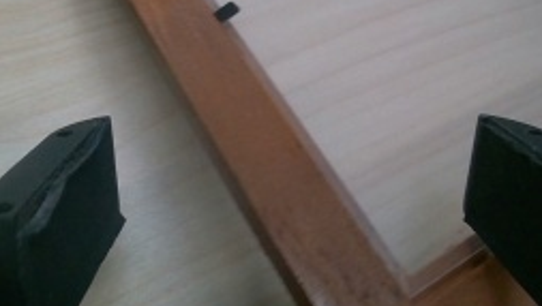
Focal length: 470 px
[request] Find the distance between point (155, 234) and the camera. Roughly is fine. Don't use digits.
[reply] One hundred twenty-three millimetres.
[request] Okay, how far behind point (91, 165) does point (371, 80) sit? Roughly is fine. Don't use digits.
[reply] Eighty-four millimetres.
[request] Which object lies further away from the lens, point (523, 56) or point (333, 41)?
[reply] Point (523, 56).
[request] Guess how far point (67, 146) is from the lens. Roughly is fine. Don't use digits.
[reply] Eighty millimetres.
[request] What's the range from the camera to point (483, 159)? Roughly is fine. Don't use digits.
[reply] Ninety-four millimetres.
